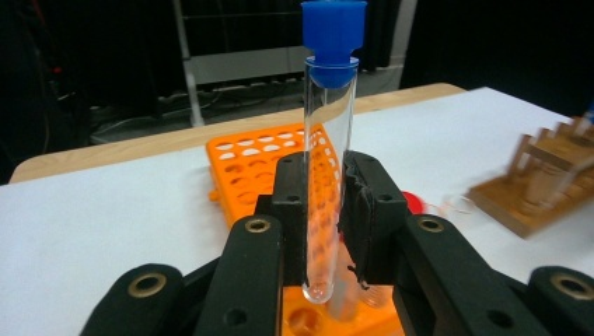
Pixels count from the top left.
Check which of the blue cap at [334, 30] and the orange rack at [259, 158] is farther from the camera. The more distant is the orange rack.
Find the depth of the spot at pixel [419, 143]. Roughly 42.6 cm from the viewpoint.
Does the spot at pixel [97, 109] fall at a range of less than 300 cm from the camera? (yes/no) Yes
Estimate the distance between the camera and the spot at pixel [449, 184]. 35.1 cm or so.
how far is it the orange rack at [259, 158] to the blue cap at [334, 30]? 24.4 cm or so.
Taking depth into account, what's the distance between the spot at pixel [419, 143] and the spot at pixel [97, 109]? Somewhere around 209.5 cm.
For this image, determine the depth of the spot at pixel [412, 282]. Close to 7.0 cm.
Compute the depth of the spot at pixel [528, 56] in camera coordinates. Roughly 103.5 cm from the viewpoint.
